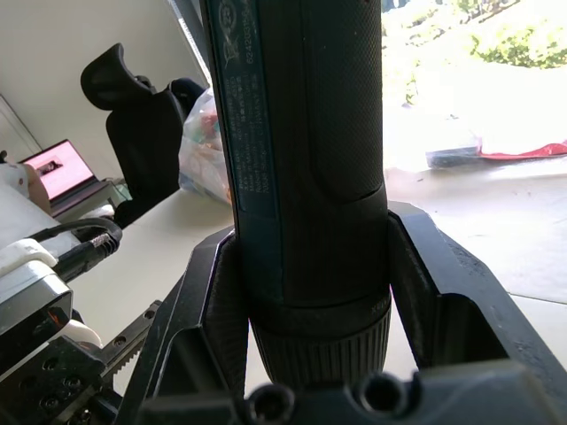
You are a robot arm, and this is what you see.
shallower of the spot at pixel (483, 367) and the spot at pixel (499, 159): the spot at pixel (483, 367)
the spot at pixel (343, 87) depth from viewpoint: 2.4 in
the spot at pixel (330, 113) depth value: 2.5 in
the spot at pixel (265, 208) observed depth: 2.8 in
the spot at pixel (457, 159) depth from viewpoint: 15.3 in
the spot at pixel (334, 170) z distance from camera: 2.6 in
